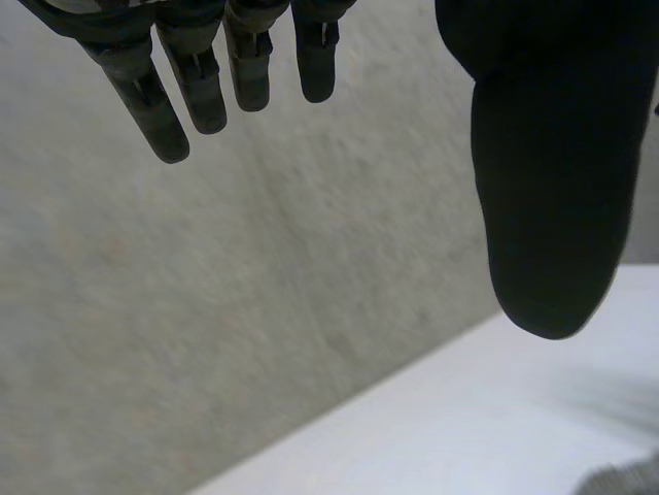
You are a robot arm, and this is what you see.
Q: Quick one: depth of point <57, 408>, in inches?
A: approximately 22.9 in
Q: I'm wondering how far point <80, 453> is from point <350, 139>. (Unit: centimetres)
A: approximately 67.2 cm
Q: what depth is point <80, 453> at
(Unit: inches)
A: approximately 23.3 in
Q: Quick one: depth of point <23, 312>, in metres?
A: approximately 0.569 m
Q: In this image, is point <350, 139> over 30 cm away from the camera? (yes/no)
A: yes
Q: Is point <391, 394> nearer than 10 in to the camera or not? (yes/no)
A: no
